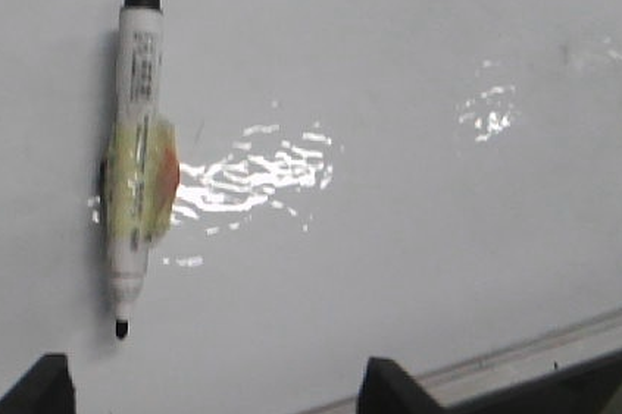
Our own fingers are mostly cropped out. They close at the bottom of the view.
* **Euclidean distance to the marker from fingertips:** 15.3 centimetres
